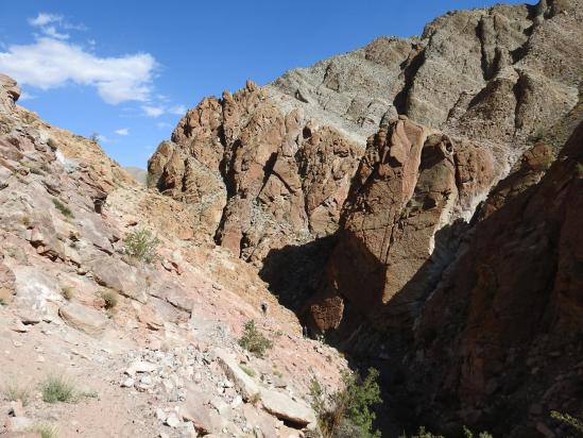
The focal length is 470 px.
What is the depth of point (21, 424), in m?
5.027
